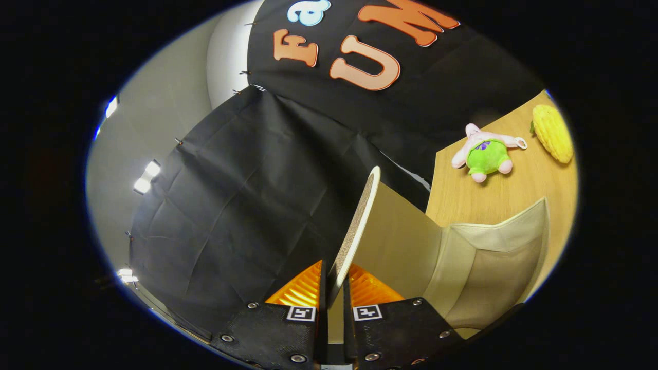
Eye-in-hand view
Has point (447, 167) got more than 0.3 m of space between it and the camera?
yep
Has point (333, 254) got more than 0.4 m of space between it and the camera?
yep
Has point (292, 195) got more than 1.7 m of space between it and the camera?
nope
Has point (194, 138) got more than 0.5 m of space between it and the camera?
yep
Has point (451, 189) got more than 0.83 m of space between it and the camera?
nope
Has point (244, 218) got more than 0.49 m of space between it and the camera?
yep
